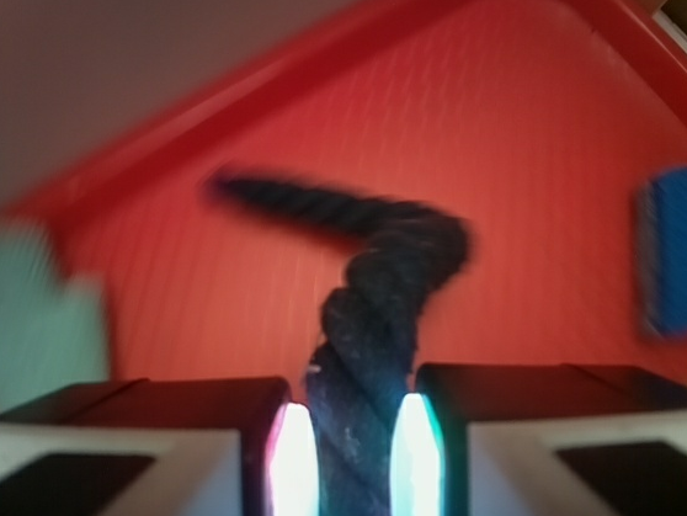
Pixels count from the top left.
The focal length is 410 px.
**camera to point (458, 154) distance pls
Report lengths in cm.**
approx. 17.3 cm

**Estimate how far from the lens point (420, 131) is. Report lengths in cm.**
approx. 17.4 cm

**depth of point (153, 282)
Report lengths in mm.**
approx. 157 mm

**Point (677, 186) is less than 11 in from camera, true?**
yes

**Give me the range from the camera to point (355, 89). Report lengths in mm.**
approx. 177 mm

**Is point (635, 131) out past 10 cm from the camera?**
yes

